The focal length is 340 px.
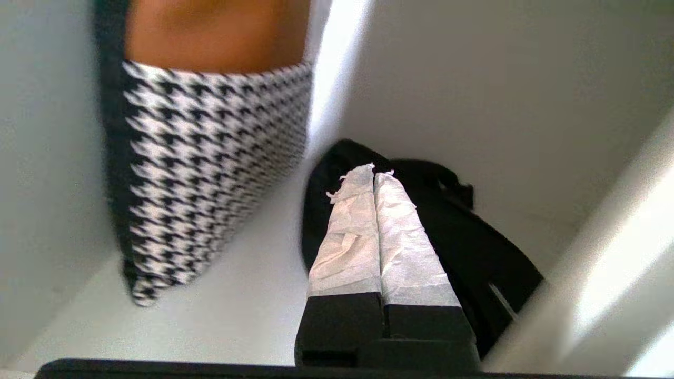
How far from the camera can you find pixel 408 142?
0.616 metres

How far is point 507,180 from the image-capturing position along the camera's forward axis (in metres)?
0.656

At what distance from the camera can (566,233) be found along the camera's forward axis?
69.7 cm

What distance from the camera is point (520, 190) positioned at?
666 millimetres

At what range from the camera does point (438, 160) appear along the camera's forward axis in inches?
25.15

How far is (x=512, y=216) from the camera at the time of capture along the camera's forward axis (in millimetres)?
685

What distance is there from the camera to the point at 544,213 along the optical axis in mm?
683
